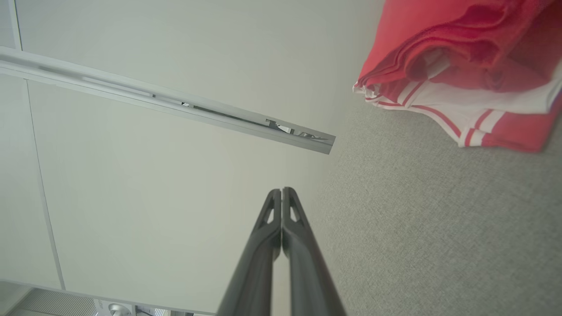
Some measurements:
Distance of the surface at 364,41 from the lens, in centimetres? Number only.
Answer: 62.8
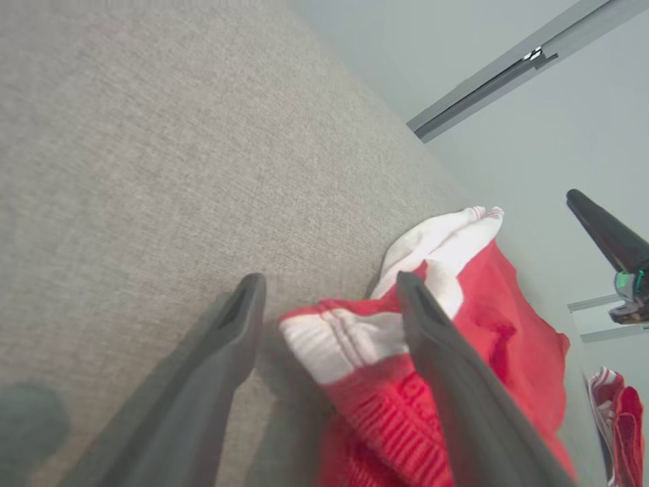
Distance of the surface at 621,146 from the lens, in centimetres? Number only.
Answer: 63.1
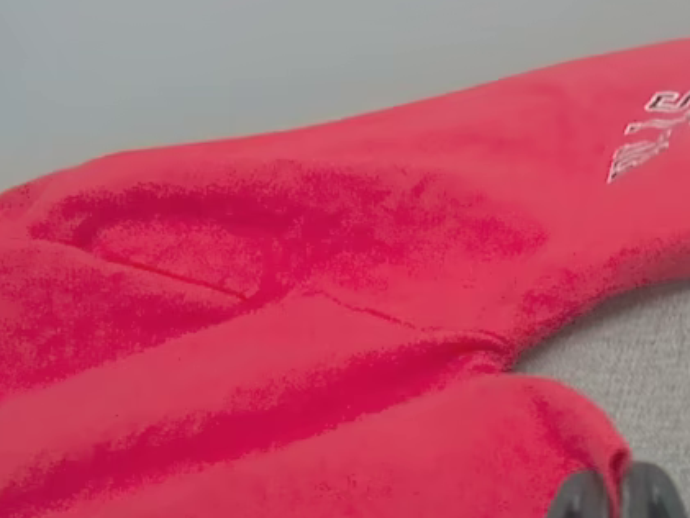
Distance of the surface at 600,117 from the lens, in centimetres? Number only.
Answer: 23.7
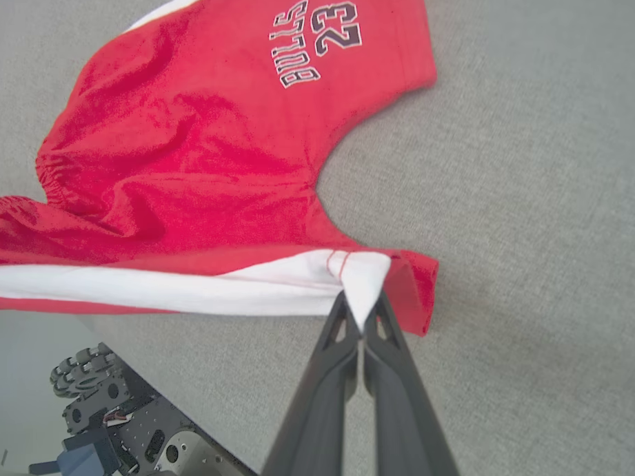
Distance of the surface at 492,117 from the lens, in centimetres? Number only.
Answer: 18.2
